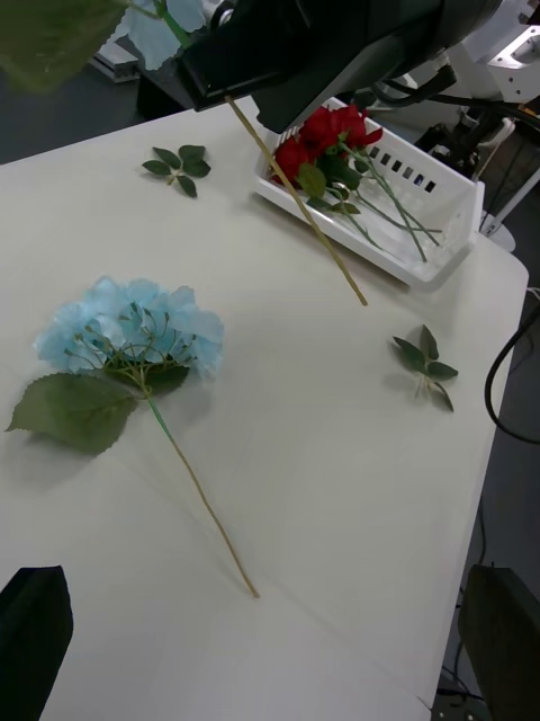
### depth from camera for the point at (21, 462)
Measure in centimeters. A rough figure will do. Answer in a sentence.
From the viewpoint of this photo, the point at (21, 462) is 37 centimeters away.

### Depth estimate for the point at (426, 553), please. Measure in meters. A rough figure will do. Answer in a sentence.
From where the picture was taken, the point at (426, 553) is about 0.45 meters away.

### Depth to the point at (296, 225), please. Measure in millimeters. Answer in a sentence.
In camera coordinates, the point at (296, 225) has a depth of 721 millimeters.

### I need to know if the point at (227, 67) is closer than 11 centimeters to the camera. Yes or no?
No.

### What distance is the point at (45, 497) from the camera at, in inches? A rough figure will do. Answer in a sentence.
The z-distance from the camera to the point at (45, 497) is 14 inches.

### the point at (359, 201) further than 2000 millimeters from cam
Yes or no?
No.

